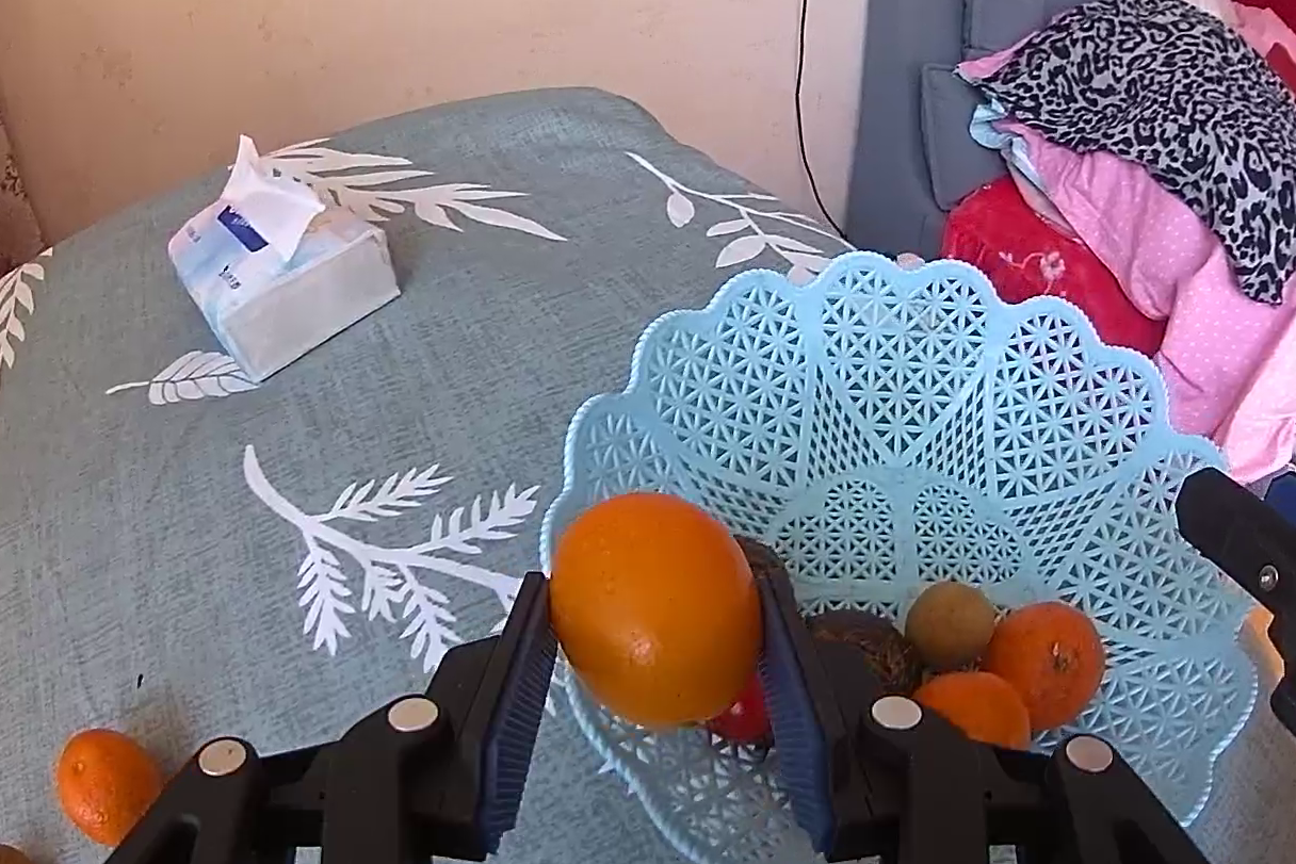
[request] Between the tissue box at 273,307 and the orange at 651,591, what's the distance?
[reply] Approx. 24.6cm
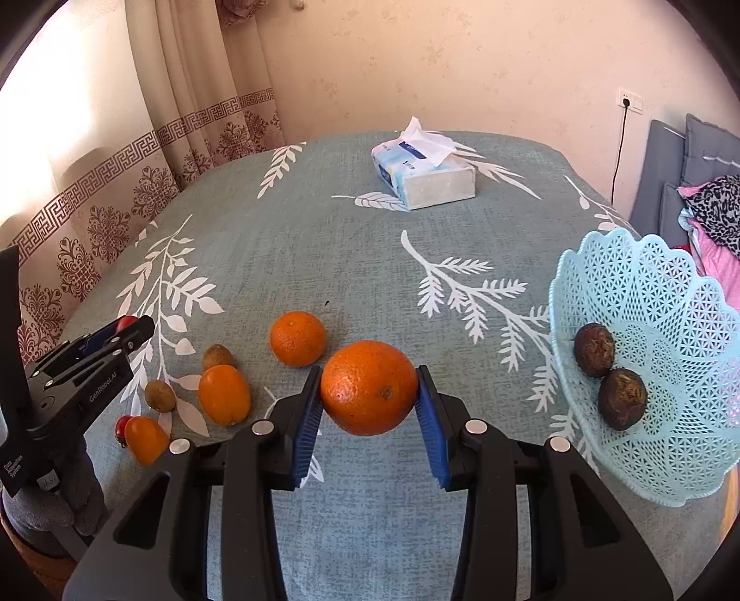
[request] Between the orange at 368,380 and the dark fruit at 595,343, what's the distance?
[reply] Approx. 15.2cm
